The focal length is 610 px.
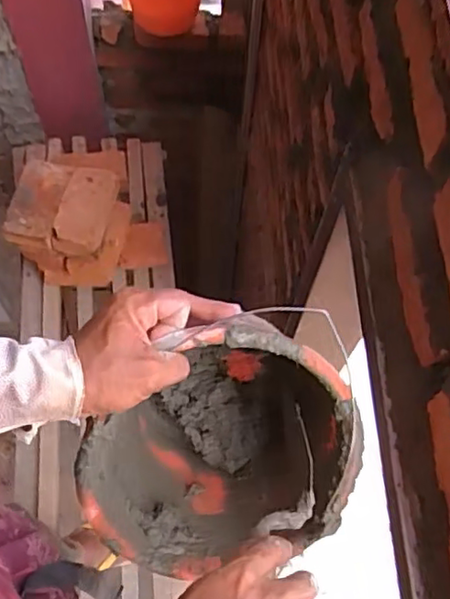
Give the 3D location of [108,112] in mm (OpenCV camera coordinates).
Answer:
(-382, -601, 2114)

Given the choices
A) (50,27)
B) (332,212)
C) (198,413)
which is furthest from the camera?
(50,27)

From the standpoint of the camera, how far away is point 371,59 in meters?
0.67

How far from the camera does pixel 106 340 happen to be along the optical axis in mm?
410

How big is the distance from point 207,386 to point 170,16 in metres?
1.44

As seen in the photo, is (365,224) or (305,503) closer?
(305,503)

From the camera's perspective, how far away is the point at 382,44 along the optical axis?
2.141ft

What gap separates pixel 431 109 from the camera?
534 millimetres

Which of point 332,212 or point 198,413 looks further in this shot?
point 332,212

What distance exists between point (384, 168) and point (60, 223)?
963 mm

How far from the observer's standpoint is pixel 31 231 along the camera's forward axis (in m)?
1.42

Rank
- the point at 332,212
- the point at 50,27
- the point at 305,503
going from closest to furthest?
the point at 305,503 < the point at 332,212 < the point at 50,27

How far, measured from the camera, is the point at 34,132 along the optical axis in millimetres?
2090

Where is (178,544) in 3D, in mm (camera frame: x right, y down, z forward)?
(-45, 235, 559)

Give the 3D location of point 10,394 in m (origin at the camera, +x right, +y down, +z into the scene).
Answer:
(-0.138, 0.063, 0.391)

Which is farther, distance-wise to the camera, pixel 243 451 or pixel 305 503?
pixel 243 451

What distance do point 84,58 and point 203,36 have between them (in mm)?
364

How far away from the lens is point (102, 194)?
145.2 cm

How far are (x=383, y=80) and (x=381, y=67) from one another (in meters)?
0.01

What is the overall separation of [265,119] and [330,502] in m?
1.15

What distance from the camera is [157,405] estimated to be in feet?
2.07

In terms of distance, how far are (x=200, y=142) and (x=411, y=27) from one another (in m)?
1.68

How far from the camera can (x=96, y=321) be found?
16.53 inches
